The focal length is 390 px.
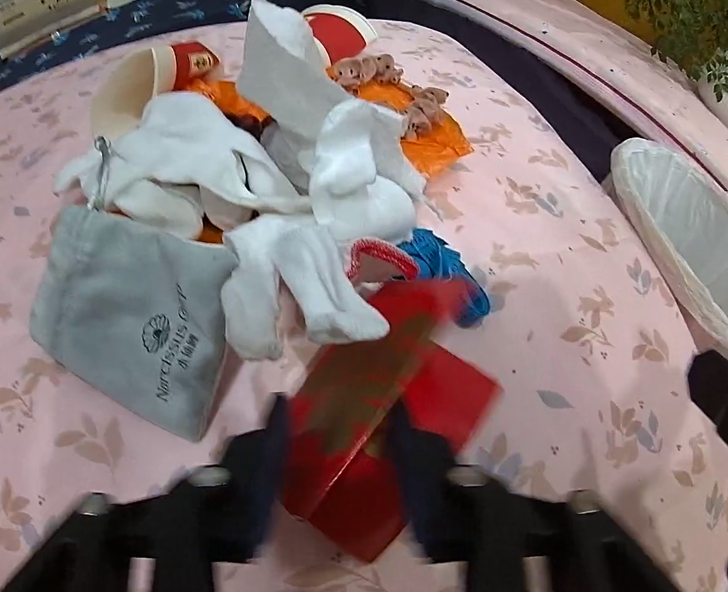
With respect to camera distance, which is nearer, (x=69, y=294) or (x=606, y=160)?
(x=69, y=294)

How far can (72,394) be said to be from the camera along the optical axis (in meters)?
0.133

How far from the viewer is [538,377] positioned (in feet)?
0.554

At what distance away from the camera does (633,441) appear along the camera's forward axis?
0.511ft

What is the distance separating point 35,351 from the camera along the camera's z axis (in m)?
0.138

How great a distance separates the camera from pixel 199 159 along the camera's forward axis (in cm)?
15.2

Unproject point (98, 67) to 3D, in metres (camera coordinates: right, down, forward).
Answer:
(-0.274, -0.243, 0.291)

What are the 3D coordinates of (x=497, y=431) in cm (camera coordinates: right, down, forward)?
(5.7, 5.6, 15.2)

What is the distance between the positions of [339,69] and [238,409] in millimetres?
211

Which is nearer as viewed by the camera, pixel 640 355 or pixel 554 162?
pixel 640 355

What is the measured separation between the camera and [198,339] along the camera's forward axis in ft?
0.425

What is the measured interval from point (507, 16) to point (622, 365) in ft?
1.570

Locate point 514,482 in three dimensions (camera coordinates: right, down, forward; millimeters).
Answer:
(63, 76, 140)

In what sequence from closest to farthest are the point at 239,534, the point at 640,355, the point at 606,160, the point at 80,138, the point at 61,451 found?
1. the point at 239,534
2. the point at 61,451
3. the point at 640,355
4. the point at 80,138
5. the point at 606,160

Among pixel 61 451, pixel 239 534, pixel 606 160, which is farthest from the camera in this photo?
pixel 606 160

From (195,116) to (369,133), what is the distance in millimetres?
87

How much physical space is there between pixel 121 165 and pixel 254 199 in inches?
2.53

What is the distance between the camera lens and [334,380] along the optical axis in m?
0.123

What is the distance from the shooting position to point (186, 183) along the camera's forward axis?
15.1cm

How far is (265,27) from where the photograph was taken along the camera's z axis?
10.3 centimetres

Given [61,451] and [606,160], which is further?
[606,160]

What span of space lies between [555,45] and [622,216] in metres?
0.299

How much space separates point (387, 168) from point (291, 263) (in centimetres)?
7.4
